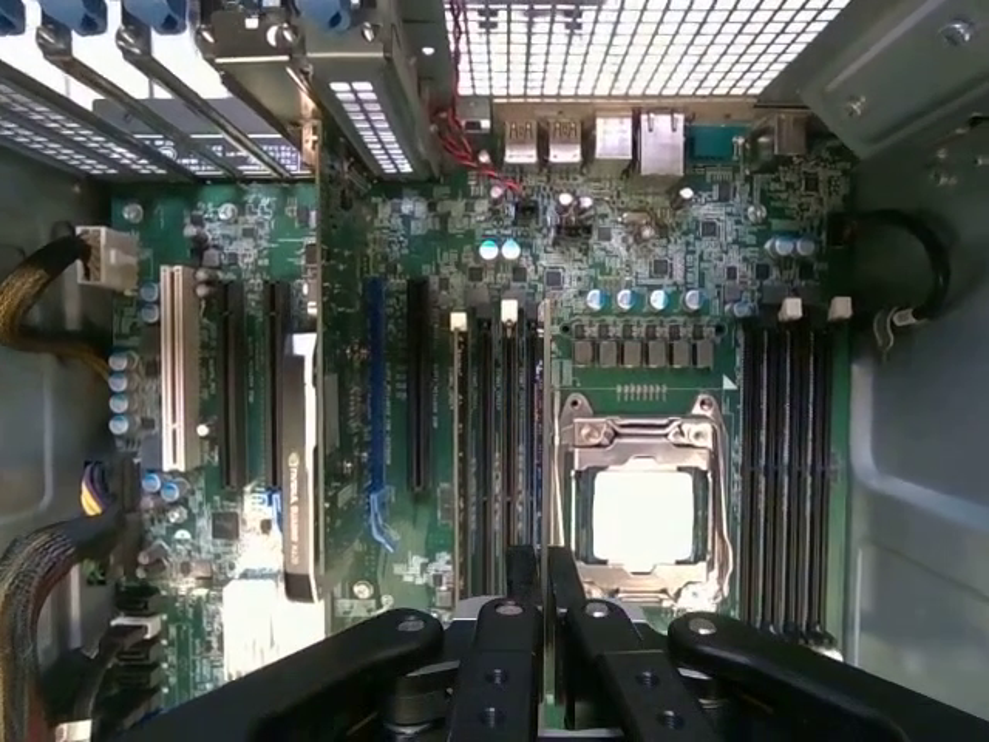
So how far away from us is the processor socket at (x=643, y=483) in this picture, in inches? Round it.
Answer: 10 in
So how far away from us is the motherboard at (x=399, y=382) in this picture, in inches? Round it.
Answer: 10 in
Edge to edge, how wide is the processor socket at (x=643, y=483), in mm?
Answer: 71 mm
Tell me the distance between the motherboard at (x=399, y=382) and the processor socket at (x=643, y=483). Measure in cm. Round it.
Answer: 11 cm
